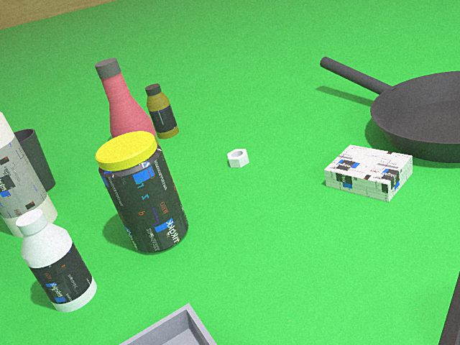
Please compute the straight-line distance between the box at 369,172 and the nut at 238,158. (Unit: millimetres) Just the number. -> 222
Please compute the straight-line distance between the bottle at 55,262 and the spot at pixel 111,5. (Unit: millimetres) Just the number. -> 2804
Please compute the straight-line distance between the spot at pixel 139,187 and the spot at pixel 372,194. (Unit: millimetres) Just the number. -> 299
